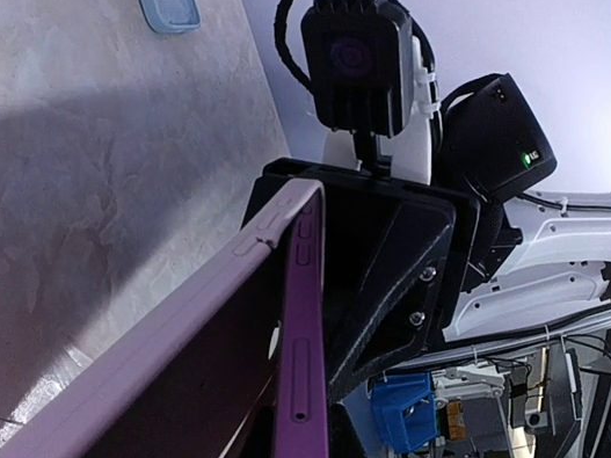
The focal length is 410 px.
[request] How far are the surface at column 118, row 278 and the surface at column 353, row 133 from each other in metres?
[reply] roughly 0.131 metres
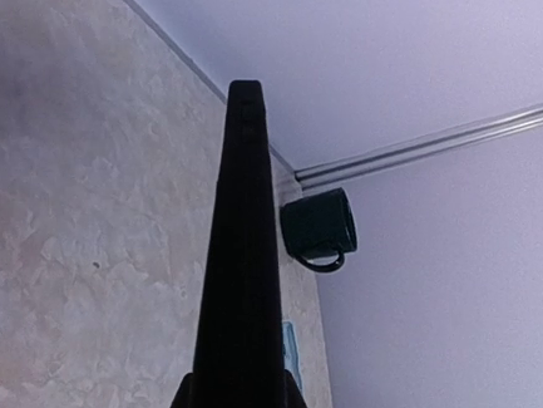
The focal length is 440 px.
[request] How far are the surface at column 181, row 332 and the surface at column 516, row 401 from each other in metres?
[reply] roughly 0.610 metres
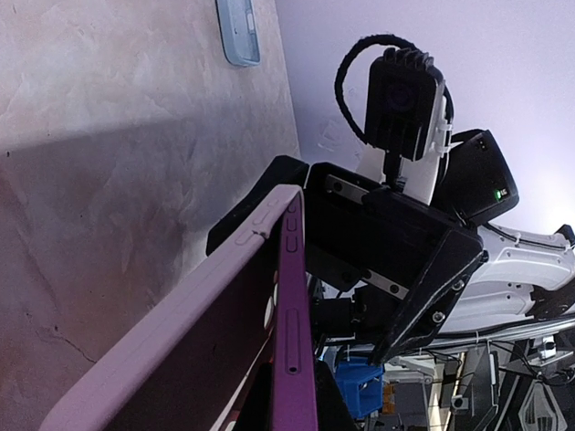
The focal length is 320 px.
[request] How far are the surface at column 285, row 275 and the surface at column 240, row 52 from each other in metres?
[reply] roughly 0.253 metres
